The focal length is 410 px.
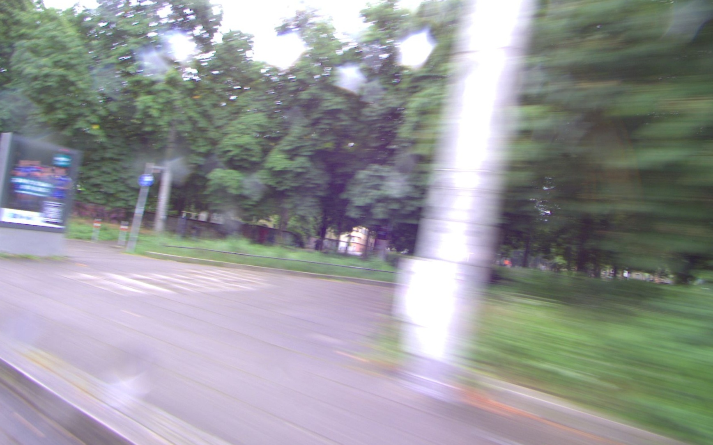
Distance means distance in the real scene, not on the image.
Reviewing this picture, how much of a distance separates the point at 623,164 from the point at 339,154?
1965 centimetres

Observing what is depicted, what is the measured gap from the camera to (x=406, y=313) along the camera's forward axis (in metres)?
5.59

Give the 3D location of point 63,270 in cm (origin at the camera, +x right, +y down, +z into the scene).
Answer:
(-598, 94, 837)

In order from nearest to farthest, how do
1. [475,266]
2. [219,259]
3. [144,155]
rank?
[475,266], [219,259], [144,155]

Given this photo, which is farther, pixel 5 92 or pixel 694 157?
pixel 5 92

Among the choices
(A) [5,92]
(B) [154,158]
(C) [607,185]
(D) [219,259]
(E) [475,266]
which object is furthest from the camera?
(A) [5,92]

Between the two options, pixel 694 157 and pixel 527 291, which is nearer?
pixel 694 157

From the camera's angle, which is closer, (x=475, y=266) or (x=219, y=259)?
(x=475, y=266)

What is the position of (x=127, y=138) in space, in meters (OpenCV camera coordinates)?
(-13.44, -4.73, 24.35)

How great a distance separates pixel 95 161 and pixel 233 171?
706 centimetres

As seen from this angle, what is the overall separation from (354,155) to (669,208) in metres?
20.5

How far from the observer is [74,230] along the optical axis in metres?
18.0

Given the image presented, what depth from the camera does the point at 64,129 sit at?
2227 centimetres

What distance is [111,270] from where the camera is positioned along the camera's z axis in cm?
923

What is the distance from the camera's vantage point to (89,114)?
2052 centimetres

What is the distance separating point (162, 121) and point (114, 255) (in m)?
10.9

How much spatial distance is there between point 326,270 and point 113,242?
1145 centimetres

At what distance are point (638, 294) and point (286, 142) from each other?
18080 millimetres

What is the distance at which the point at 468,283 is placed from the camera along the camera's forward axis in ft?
13.0

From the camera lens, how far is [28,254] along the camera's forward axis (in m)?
9.35

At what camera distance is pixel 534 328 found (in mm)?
4340

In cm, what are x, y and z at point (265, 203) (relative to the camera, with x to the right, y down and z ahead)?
(-523, -102, 2358)

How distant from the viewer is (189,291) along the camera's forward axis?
773 centimetres
